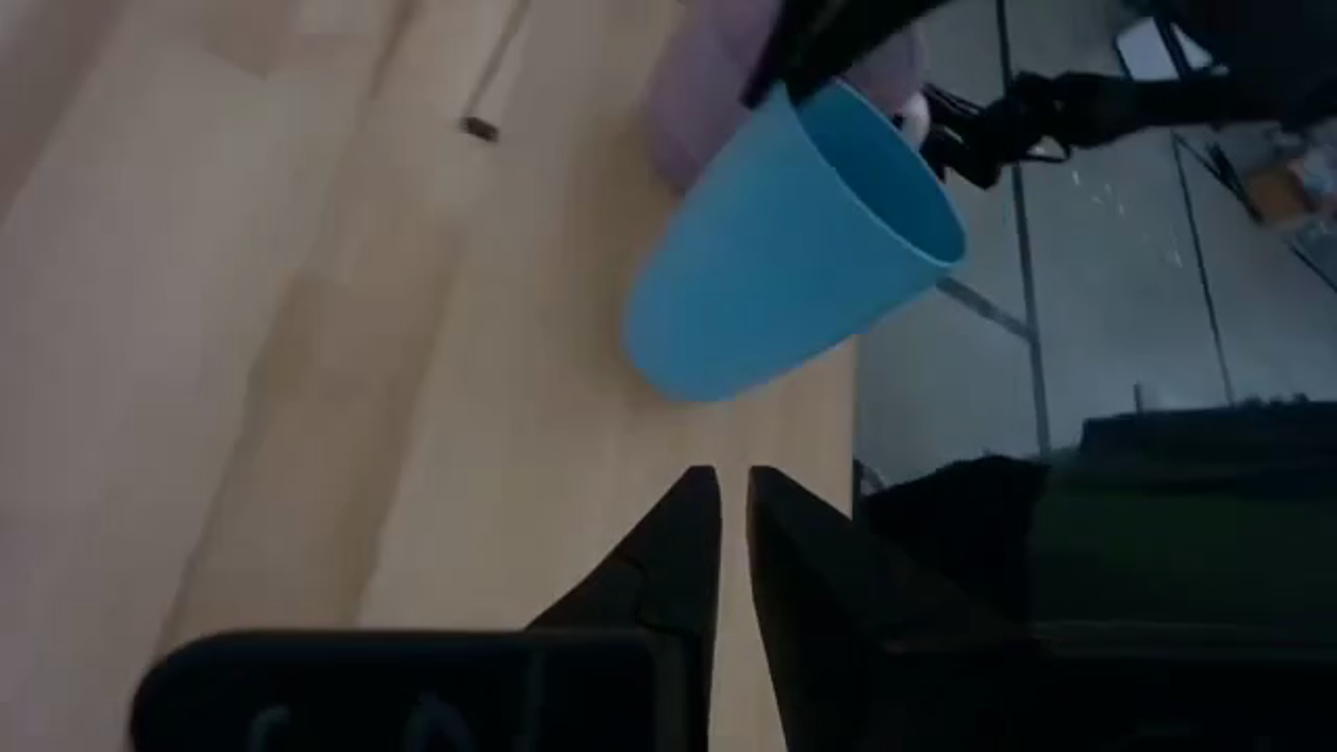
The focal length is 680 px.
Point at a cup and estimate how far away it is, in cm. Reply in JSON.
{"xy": [784, 249], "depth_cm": 20.0}
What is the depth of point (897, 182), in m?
0.24
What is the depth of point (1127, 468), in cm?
78.7
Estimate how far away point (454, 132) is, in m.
0.43
